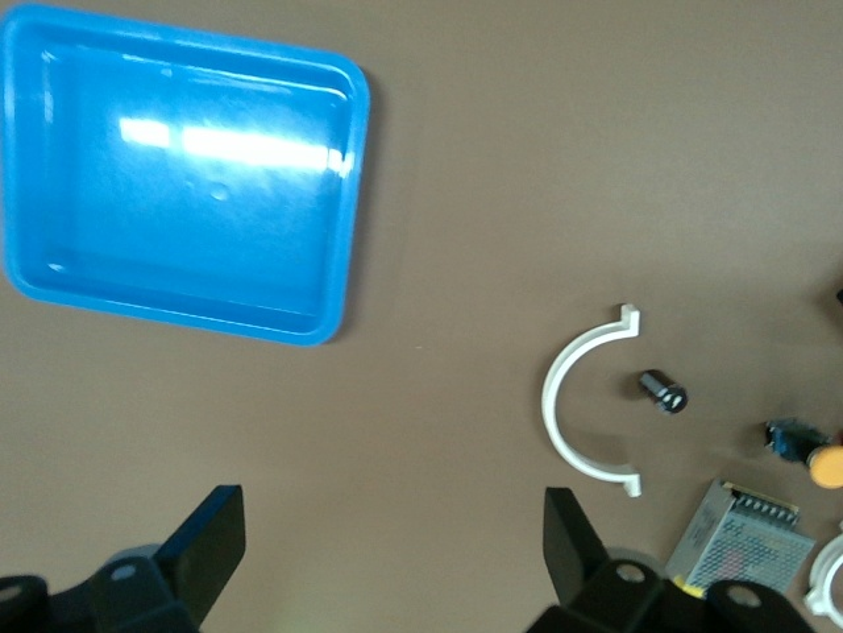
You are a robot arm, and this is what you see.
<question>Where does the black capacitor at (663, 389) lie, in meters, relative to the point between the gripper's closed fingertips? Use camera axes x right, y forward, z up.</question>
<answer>[0.231, 0.308, 0.000]</answer>
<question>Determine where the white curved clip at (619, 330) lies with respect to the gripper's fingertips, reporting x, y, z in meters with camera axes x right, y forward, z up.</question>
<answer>[0.196, 0.324, 0.054]</answer>
